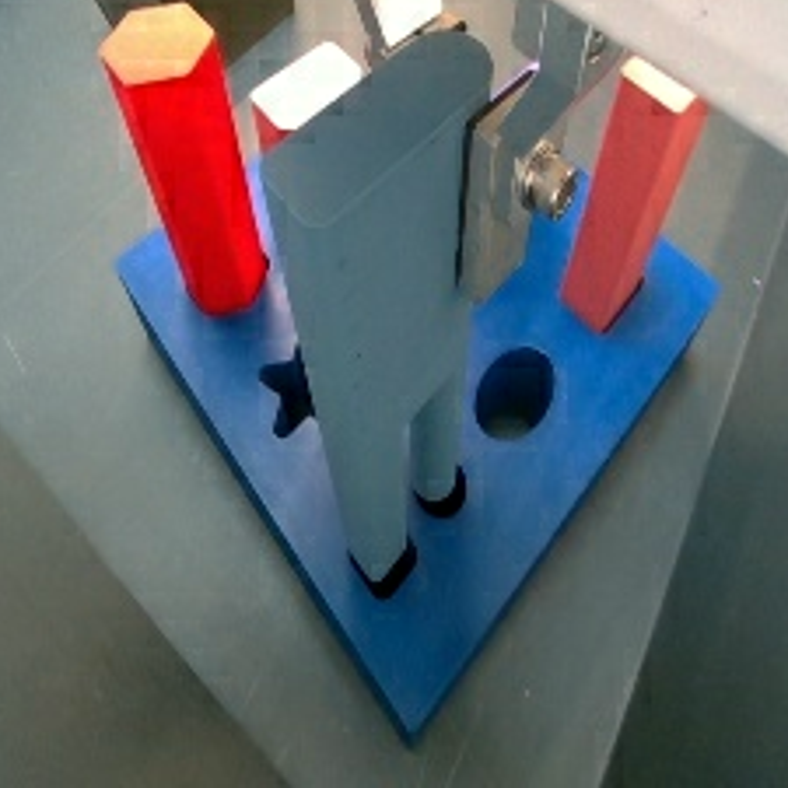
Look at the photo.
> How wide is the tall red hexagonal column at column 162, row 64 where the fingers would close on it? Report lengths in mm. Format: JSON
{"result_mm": 36}
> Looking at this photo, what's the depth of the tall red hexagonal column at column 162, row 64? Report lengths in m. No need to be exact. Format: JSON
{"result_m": 0.19}
